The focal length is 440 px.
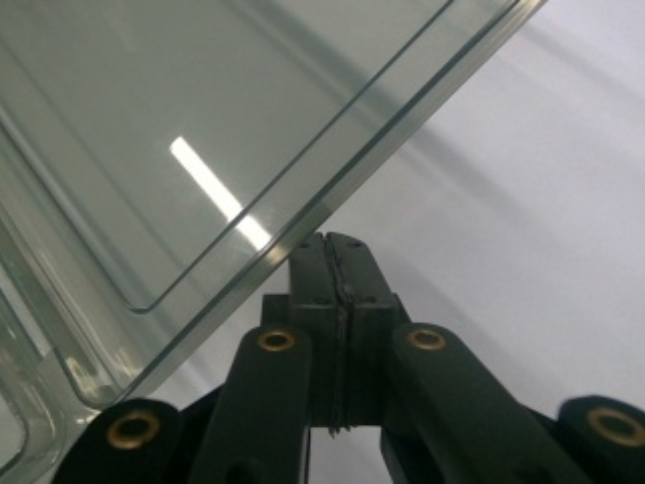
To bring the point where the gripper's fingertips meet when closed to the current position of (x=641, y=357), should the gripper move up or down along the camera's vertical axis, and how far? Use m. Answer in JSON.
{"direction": "down", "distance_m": 0.020}

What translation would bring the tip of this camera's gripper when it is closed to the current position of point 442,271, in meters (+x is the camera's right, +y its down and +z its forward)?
(0.033, -0.001, 0.009)

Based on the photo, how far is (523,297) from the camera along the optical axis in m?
0.119

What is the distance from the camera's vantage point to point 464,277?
12.1 centimetres

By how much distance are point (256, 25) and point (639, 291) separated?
136mm

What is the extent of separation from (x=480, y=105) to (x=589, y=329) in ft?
0.230

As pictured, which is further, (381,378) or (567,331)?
(567,331)

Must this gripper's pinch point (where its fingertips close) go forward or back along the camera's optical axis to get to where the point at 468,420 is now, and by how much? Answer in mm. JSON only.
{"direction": "back", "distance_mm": 56}

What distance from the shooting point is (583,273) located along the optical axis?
0.397ft

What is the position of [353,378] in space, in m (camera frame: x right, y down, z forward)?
(0.006, 0.025, 0.081)

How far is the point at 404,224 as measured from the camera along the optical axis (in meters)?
0.127

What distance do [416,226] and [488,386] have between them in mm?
68

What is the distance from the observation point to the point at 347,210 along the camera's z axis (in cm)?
11.8

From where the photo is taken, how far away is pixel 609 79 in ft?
0.457

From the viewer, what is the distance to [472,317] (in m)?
0.118

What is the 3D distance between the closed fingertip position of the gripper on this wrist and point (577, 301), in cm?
6.7

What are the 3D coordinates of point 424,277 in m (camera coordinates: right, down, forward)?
(0.027, 0.010, 0.122)

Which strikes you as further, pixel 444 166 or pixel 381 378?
pixel 444 166

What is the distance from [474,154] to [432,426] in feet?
0.310

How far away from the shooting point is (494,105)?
0.452 ft

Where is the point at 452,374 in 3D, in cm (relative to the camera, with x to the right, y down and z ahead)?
(1.9, 1.9, 6.5)

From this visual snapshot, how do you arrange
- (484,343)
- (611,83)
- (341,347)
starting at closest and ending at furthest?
(341,347)
(484,343)
(611,83)

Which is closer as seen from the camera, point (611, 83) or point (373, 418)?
point (373, 418)

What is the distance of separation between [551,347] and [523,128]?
64 mm

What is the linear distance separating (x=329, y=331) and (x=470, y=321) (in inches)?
2.10

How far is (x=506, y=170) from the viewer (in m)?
0.131

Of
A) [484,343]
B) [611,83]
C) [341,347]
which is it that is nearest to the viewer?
[341,347]
